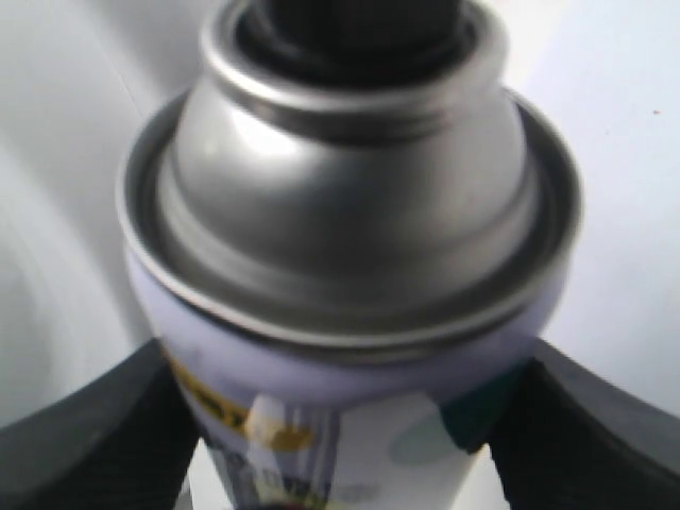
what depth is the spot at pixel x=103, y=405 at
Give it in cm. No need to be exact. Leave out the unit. 8
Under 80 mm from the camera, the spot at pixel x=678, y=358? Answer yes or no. No
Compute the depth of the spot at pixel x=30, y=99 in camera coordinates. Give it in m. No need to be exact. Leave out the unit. 0.61
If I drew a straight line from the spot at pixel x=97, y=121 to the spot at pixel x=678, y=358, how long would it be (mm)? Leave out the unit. 652
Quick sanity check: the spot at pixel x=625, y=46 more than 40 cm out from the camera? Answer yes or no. No
